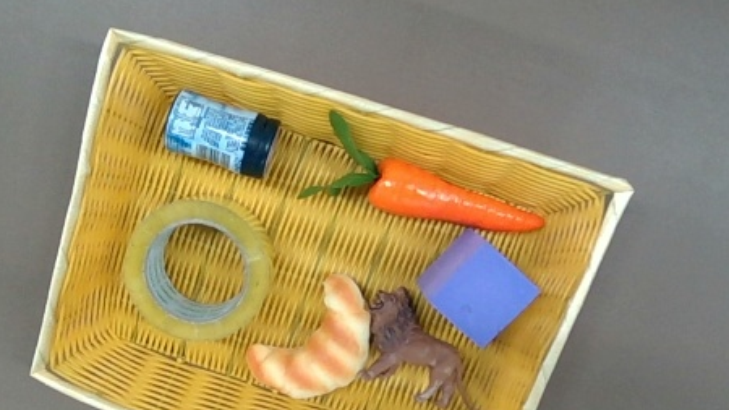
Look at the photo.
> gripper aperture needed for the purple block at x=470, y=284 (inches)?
around 2.9 in
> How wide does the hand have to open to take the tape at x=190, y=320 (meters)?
around 0.113 m
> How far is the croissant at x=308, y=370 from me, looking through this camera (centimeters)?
around 51.1 cm
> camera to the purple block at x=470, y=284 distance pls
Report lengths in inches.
around 18.3 in
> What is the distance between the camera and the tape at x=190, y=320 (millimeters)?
around 493 mm
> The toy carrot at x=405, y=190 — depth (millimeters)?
around 478 mm
